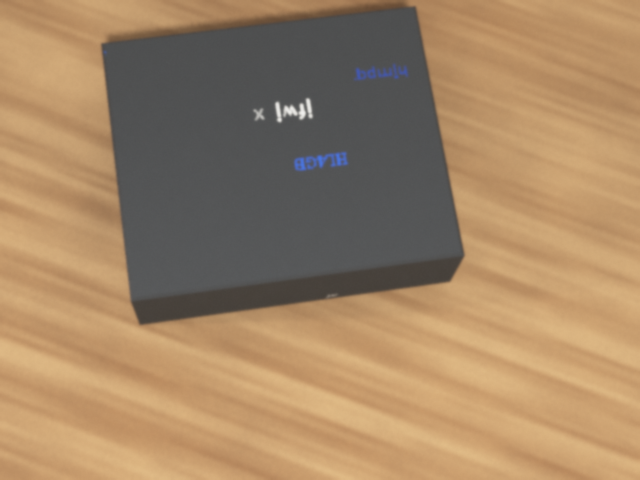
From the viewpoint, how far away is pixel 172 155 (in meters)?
0.326

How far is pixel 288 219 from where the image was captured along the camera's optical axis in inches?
12.69

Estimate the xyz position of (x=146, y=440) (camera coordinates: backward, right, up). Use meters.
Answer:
(-0.331, -0.046, -0.053)

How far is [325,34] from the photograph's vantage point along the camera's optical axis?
33.8 centimetres

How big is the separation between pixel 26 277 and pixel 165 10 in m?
0.089

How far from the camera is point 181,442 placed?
0.331 metres

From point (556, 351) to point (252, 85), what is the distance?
0.360ft

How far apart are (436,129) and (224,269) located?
0.068 metres

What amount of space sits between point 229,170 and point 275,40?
0.129 ft

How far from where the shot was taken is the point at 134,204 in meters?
0.321

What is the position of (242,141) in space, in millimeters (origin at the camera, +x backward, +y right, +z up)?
(-328, -20, 26)

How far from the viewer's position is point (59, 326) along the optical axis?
33.9 cm

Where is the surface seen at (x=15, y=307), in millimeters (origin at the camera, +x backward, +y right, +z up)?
(-340, -83, -18)

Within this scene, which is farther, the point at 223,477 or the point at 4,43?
the point at 4,43

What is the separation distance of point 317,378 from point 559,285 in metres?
0.073

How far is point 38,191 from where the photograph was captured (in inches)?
13.78

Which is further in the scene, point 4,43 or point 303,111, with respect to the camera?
point 4,43

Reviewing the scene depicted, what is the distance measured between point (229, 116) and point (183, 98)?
13 millimetres

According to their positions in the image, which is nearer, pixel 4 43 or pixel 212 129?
pixel 212 129

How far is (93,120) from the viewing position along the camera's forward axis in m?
0.357

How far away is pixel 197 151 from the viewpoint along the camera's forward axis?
12.86 inches
